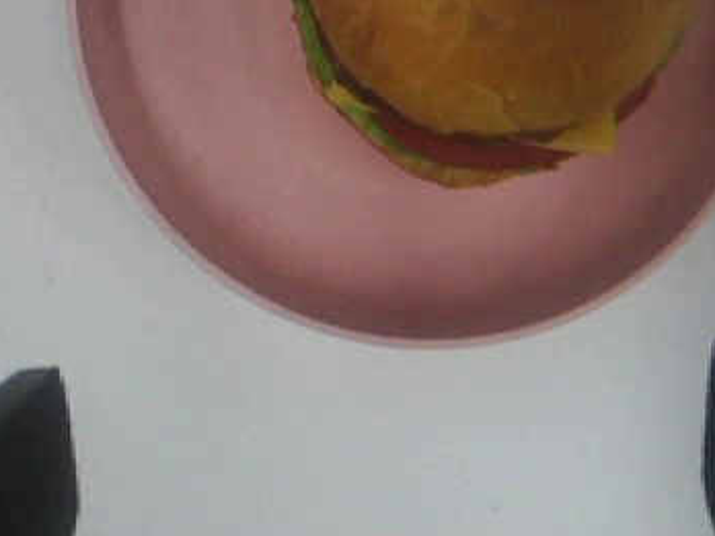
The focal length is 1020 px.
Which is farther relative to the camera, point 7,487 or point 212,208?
point 212,208

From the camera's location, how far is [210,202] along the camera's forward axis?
31.4 centimetres

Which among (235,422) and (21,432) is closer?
(21,432)

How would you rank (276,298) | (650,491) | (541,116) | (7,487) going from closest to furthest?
1. (7,487)
2. (541,116)
3. (276,298)
4. (650,491)

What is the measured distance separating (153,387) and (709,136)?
0.618 feet

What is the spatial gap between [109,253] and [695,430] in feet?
0.64

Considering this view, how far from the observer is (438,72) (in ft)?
0.78

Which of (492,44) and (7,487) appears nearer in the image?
(7,487)

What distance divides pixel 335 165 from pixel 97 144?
7.4 centimetres

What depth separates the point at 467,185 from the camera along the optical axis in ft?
1.02

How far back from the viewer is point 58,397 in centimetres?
11.9

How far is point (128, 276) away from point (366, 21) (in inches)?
5.01

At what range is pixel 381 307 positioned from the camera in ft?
1.04

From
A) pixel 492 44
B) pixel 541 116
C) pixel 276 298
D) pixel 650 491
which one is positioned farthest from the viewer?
pixel 650 491

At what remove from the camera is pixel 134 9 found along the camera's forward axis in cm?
30.9

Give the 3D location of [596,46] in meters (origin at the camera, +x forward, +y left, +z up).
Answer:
(0.236, -0.056, 0.052)

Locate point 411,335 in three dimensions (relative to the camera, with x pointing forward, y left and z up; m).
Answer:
(0.309, -0.016, -0.020)

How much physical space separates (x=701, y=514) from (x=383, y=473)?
0.10 m

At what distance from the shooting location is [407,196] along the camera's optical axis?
1.060 ft

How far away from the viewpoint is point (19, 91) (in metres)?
0.32

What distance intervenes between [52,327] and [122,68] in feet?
0.27

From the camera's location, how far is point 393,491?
33.4 centimetres

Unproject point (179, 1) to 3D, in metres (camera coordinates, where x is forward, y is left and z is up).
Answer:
(0.312, 0.055, 0.082)
